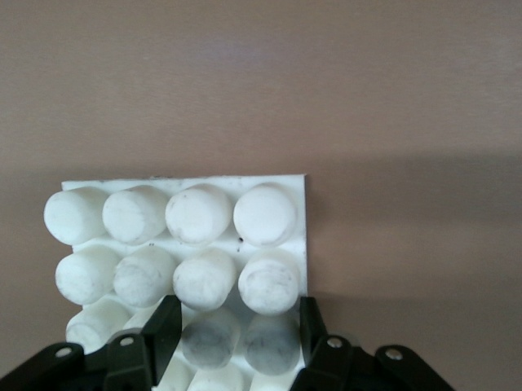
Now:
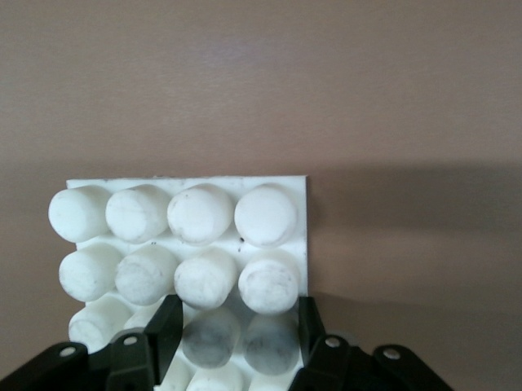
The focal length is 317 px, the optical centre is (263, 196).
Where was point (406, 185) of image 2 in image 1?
out of view
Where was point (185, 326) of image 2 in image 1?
moved
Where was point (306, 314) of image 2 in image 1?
on the gripper
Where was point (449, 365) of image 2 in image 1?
out of view
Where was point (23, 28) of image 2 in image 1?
out of view
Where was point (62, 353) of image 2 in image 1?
on the gripper
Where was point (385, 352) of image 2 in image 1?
on the gripper
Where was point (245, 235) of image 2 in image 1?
moved
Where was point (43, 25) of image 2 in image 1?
out of view
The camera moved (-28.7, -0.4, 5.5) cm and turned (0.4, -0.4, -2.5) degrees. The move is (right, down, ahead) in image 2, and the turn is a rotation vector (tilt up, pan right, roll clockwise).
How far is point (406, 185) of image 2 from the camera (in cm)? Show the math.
In image 1: out of view, so can't triangulate
Depth ≈ 13.9 cm
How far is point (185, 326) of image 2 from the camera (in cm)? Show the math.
In image 1: it moved, so can't triangulate
Depth ≈ 15.5 cm
